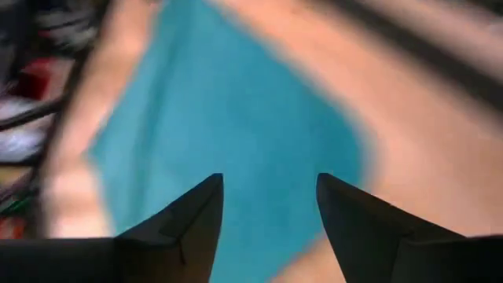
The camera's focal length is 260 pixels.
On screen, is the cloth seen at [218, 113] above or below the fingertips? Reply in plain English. The cloth seen at [218, 113] appears above the fingertips in the shot.
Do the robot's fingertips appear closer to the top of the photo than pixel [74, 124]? No.
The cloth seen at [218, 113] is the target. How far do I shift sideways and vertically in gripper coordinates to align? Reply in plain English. Shift 50 mm left and 24 mm down.
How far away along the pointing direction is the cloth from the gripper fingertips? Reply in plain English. Looks like 220 mm.
